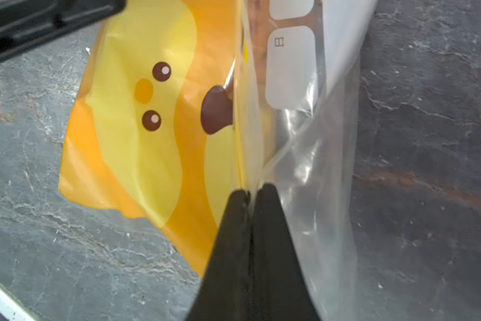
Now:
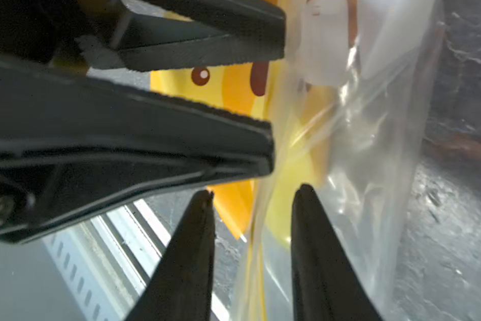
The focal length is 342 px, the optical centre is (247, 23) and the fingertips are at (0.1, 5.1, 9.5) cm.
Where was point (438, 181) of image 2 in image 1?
[364, 210]
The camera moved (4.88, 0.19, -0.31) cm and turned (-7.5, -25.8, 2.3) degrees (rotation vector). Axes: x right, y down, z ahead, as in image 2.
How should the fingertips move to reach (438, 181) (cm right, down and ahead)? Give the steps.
Match in image 1: (364, 210)
Lens distortion: small
With the camera's turn undone = (364, 210) rotated by (7.5, 25.8, -2.3) degrees = (576, 194)
Disparity in x = 576 - 438 = 138 px
Pixels from centre = 576 - 247 = 329 px
Depth = (focal length · move right - pixels from centre · move ahead) / disparity = (342 · 4.88 - 329 · (-0.31)) / 138 = (1668.96 - (-101.99)) / 138 = 1770.95 / 138 = 12.8 cm
Right of the camera ≈ 7.2 cm
Down from the camera ≈ 5.5 cm
Offset = (right, down, depth) - fingertips = (7.2, 5.5, 12.8) - (0.1, 5.1, 9.5) = (7.1, 0.4, 3.3) cm
Between the fingers? no
